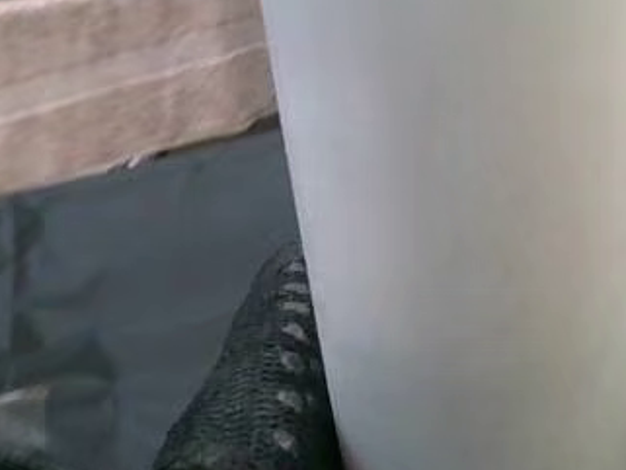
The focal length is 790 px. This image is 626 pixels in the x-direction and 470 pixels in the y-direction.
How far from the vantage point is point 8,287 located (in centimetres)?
43.4

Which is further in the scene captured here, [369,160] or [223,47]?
[223,47]

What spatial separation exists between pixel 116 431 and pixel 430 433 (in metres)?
0.31

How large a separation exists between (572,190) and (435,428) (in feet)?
0.07

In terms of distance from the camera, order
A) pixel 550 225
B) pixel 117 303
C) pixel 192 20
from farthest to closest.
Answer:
1. pixel 192 20
2. pixel 117 303
3. pixel 550 225

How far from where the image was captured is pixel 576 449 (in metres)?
0.06

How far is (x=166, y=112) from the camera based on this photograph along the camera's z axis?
83.4 centimetres

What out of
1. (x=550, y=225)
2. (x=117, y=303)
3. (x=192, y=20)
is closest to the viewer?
(x=550, y=225)

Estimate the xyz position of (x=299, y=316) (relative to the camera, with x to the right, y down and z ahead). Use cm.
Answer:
(-0.1, 0.8, 7.3)

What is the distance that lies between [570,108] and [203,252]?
0.41 m

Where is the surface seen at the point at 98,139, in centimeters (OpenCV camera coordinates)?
(-21.4, -9.7, 83.5)

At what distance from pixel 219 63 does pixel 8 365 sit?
0.49 meters

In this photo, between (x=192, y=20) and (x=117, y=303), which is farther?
(x=192, y=20)

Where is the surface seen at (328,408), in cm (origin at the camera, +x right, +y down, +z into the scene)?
(0.1, 1.5, 6.9)

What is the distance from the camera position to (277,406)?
0.214ft

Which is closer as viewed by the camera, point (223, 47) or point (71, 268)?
point (71, 268)

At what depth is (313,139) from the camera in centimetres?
5.7

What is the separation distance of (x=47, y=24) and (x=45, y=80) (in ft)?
0.18

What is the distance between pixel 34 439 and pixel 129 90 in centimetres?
52.1

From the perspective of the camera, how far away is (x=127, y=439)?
349 millimetres

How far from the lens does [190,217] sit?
48.7 centimetres

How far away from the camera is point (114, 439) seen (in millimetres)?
349

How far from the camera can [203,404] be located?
6.7cm
